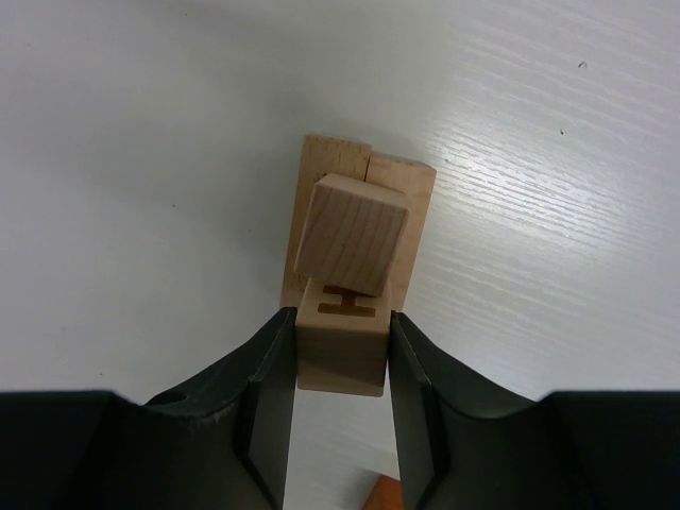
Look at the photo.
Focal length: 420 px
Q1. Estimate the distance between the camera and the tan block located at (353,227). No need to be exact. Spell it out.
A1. Twelve centimetres

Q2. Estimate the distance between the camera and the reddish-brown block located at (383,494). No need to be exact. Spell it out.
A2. Twenty centimetres

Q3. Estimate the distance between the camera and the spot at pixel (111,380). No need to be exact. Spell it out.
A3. Twenty-one centimetres

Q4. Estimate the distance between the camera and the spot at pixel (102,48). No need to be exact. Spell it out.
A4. Sixteen centimetres

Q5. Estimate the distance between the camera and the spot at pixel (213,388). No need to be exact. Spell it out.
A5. Eight centimetres

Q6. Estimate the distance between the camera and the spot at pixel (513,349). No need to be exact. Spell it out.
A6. Eighteen centimetres

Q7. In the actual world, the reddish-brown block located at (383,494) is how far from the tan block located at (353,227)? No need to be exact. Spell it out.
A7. Fourteen centimetres

